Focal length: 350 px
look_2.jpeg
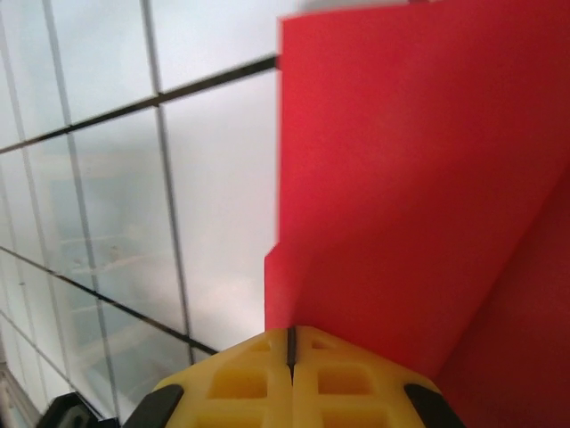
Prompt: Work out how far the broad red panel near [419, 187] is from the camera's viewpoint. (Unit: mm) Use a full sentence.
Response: The depth of the broad red panel near [419, 187] is 67 millimetres.

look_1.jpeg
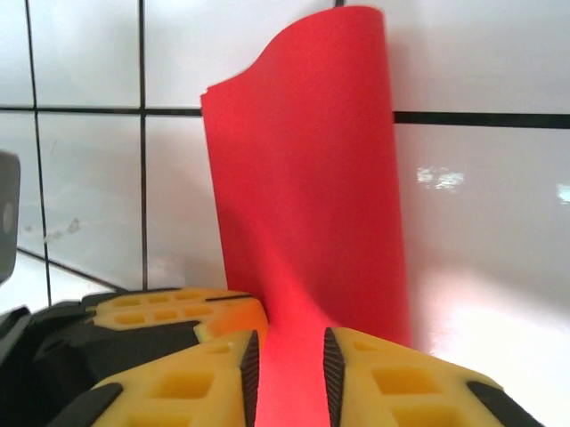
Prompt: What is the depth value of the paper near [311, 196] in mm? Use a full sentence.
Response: From where the picture was taken, the paper near [311, 196] is about 132 millimetres away.

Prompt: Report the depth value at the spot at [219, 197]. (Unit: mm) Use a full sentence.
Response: Along the camera's viewing axis, the spot at [219, 197] is 157 millimetres out.

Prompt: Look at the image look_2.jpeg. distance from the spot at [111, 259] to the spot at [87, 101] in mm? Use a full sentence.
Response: The Euclidean distance from the spot at [111, 259] to the spot at [87, 101] measures 84 millimetres.

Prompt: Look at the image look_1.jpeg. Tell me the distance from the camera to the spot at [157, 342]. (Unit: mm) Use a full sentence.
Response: The estimated depth of the spot at [157, 342] from the camera is 111 millimetres.

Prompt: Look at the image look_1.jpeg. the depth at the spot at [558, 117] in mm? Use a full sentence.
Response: The distance from the camera to the spot at [558, 117] is 95 millimetres.

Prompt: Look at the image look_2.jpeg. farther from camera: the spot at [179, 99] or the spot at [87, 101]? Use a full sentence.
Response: Of the spot at [179, 99] and the spot at [87, 101], the camera is farther from the spot at [87, 101].

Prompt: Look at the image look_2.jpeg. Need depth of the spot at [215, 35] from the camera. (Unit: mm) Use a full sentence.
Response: The estimated depth of the spot at [215, 35] from the camera is 108 millimetres.

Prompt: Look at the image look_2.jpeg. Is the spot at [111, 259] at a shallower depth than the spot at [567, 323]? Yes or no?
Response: no

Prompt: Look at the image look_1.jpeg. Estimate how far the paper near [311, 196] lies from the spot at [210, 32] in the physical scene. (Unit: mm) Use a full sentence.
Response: The 3D distance between the spot at [210, 32] and the paper near [311, 196] comes to 83 millimetres.

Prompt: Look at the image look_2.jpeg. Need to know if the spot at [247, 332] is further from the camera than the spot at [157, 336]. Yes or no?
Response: no

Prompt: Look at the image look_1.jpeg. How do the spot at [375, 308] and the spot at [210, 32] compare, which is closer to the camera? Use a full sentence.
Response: The spot at [375, 308] and the spot at [210, 32] differ in depth, and the closer of them is the spot at [375, 308].

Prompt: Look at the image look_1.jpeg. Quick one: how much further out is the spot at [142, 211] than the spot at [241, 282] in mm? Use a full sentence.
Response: From the camera, the spot at [142, 211] is more distant than the spot at [241, 282] by 27 millimetres.

